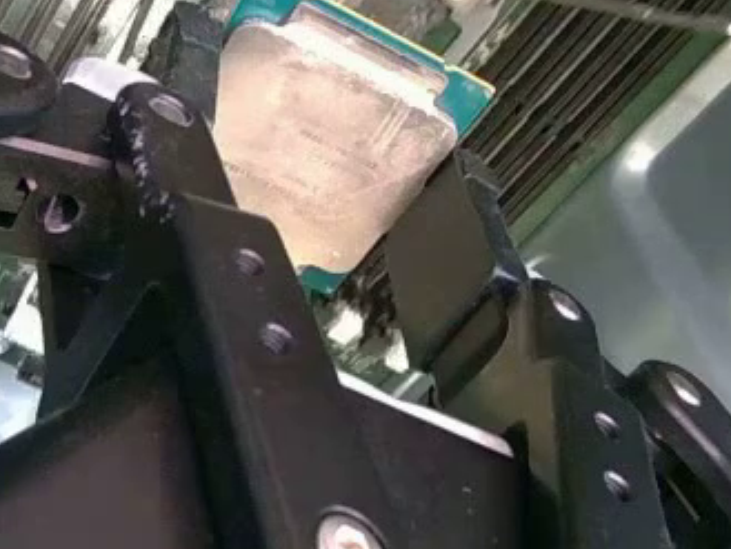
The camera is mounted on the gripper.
| the thin locking lever near (x=621, y=1) range from camera | 217 millimeters |
| the thin locking lever near (x=621, y=1) ↔ pixel (x=274, y=167) distance | 116 millimeters |
| distance between pixel (x=47, y=290) and the cpu near (x=336, y=125) | 57 millimeters |
| direct distance pixel (x=249, y=92)–pixel (x=314, y=165) | 18 millimeters |
| estimated depth of the cpu near (x=336, y=125) | 143 millimeters |
